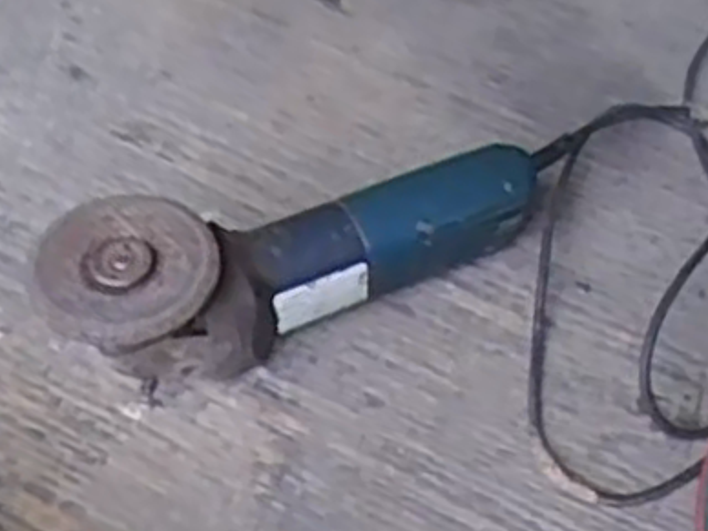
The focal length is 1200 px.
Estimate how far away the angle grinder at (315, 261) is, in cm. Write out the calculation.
Endpoints: (34, 289), (526, 223)
Physical span ~ 27.8 cm
Span in the image = sqrt((526 - 34)**2 + (289 - 223)**2) = 496 px
Distance from the camera = focal length * physical span / span in the image = 1200 * 27.8 / 496 = 67.3 cm
